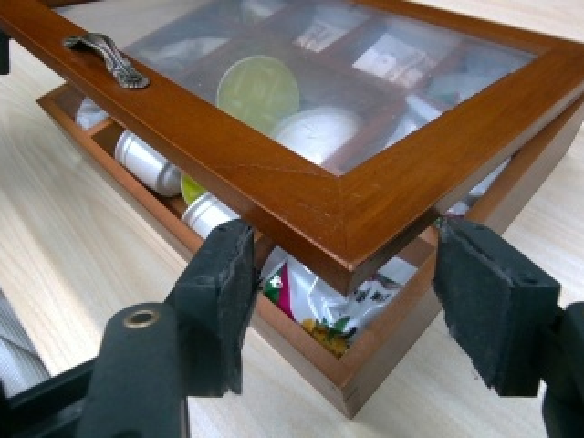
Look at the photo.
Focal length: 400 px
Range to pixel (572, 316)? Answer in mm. 61 mm
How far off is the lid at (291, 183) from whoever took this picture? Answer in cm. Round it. 9 cm
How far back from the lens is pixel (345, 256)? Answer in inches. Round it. 3 in
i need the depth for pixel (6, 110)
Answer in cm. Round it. 35 cm
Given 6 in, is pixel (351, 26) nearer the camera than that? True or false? False
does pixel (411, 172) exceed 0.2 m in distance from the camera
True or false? False
